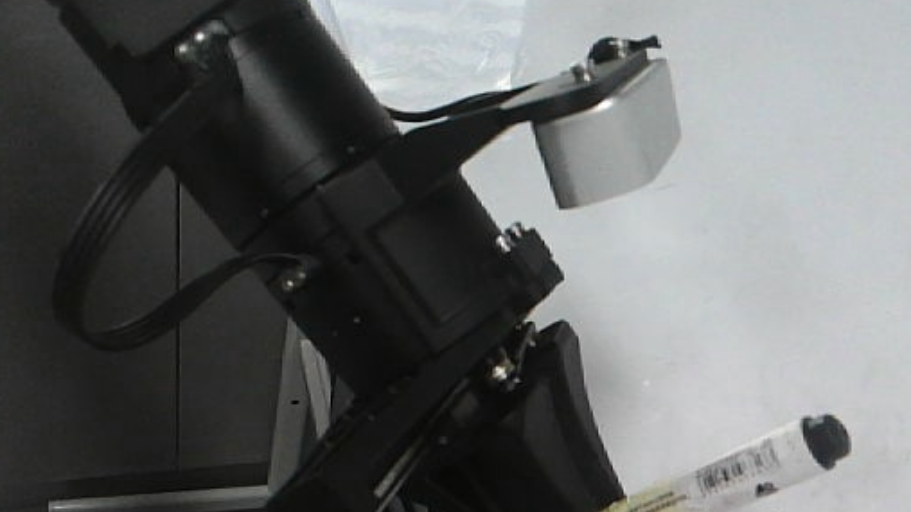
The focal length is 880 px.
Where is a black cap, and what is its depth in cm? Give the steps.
Location: (829, 442)
Edge pixels: (817, 418), (838, 459)
Size in the image = sqrt((838 - 817)^2 + (459 - 418)^2) = 46 px
Actual size: about 1.2 cm
Distance from the camera = focal length * actual size / size in the image = 880 * 1.2 / 46 = 23.0 cm
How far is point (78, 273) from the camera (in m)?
0.20
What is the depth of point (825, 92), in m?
0.39
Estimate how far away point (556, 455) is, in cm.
24.8
